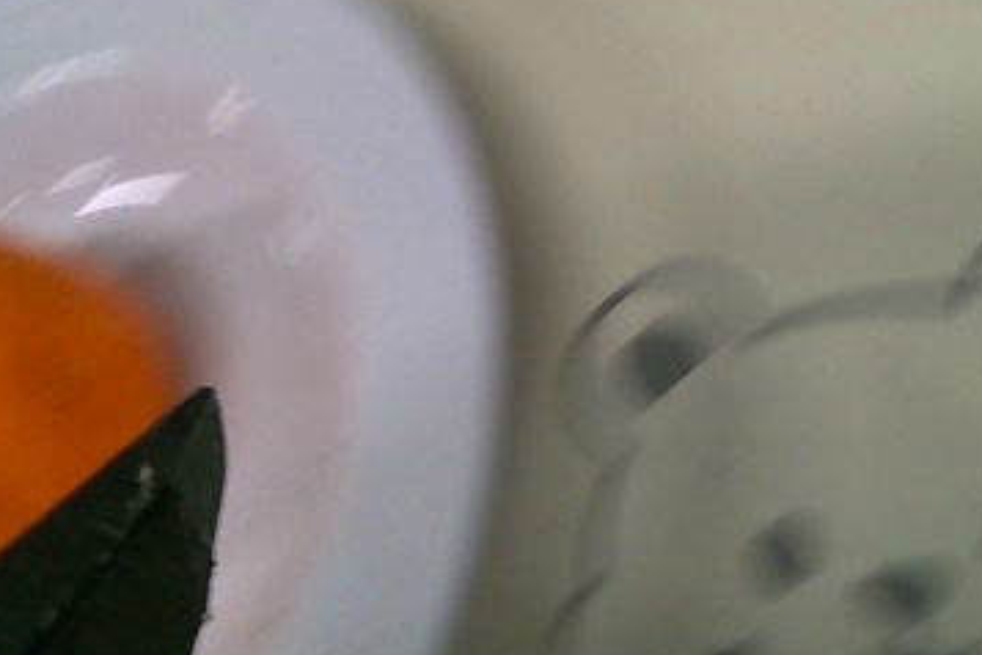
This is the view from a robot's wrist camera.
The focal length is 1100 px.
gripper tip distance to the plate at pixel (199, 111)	141 mm
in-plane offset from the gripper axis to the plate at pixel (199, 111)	71 mm left, then 28 mm down
